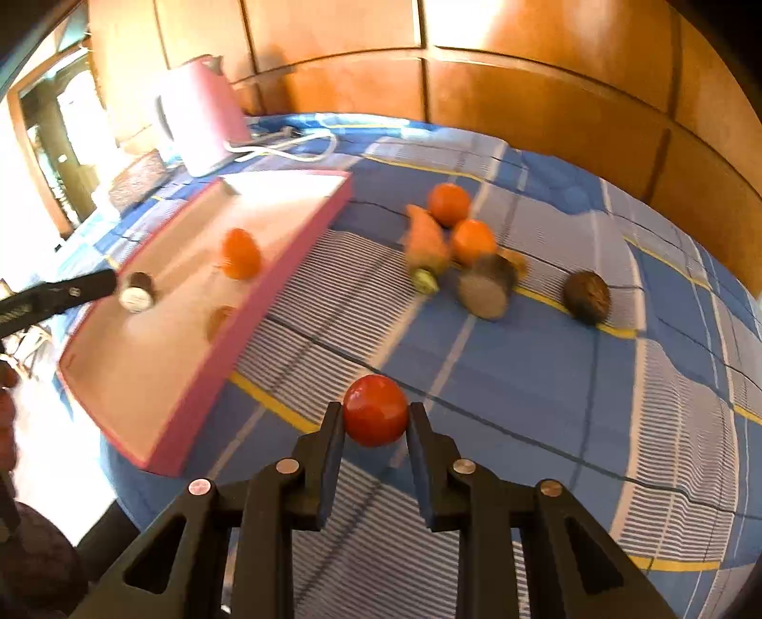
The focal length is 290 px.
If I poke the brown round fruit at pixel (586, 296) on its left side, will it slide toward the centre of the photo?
no
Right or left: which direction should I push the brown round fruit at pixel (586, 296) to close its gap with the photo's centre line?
left
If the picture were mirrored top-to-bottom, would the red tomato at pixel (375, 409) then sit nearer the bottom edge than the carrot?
no
